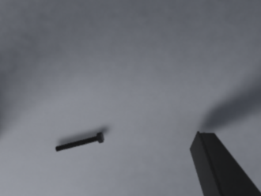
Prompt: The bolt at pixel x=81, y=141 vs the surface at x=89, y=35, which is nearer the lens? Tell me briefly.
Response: The surface at x=89, y=35 sits closer.

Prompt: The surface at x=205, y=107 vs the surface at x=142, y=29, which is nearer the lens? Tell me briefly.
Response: The surface at x=142, y=29 sits closer.

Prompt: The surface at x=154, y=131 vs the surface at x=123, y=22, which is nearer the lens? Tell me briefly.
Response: The surface at x=123, y=22 sits closer.

